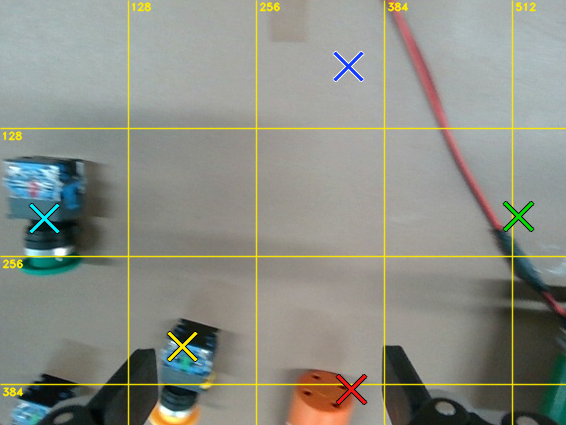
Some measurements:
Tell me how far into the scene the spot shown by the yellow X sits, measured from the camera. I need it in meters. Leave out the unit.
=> 0.278
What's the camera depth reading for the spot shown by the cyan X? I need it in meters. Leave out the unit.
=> 0.257
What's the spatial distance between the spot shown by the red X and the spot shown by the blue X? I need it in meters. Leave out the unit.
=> 0.236
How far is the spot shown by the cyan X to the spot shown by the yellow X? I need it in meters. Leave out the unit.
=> 0.128
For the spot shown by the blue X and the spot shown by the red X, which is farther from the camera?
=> spot shown by the red X
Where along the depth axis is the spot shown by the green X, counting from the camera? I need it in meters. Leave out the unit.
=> 0.261
